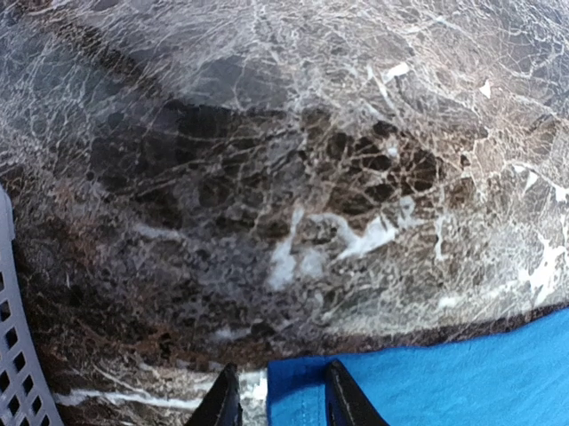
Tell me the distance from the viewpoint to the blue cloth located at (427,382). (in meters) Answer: Roughly 0.097 meters.
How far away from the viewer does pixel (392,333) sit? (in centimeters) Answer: Roughly 9.7 centimeters.
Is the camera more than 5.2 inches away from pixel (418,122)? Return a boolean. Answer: False
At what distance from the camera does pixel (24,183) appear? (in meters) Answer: Roughly 0.090 meters.
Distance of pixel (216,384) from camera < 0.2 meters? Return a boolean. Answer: True
